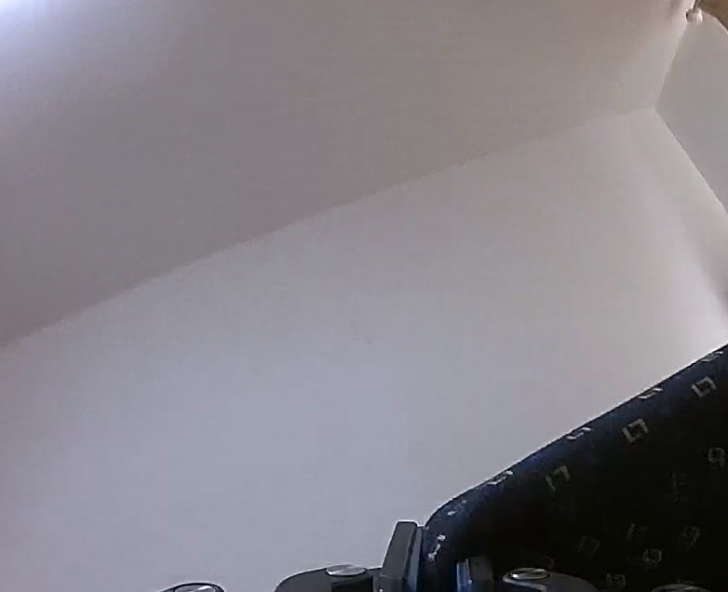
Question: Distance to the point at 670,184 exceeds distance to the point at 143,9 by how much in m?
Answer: 0.90 metres

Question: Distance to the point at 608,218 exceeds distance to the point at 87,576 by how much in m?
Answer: 0.38 metres

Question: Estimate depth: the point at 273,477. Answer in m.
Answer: 2.10 metres

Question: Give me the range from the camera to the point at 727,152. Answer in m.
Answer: 2.23 metres

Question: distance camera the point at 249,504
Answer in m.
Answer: 2.07 metres

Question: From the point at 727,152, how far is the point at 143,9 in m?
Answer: 1.97 metres

